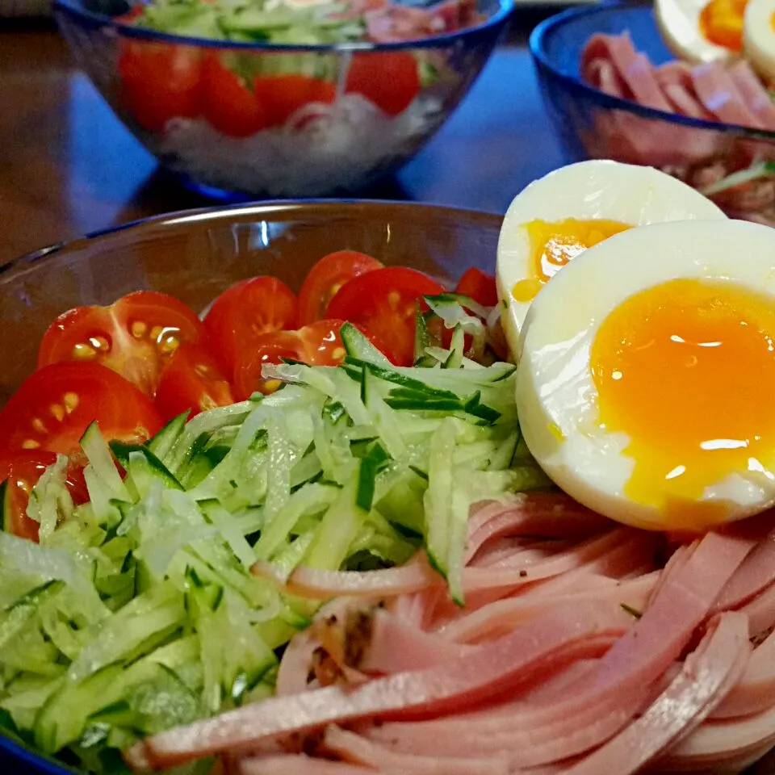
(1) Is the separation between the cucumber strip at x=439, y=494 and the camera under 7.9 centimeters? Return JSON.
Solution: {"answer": false}
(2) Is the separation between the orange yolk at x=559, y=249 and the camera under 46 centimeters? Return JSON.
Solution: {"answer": true}
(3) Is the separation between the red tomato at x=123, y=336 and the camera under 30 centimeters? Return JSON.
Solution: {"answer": true}
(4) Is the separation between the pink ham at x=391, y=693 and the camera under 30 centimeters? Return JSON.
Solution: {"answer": true}
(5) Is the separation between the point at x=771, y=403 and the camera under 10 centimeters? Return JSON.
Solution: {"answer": false}
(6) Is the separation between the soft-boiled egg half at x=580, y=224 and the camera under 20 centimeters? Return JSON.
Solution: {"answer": false}
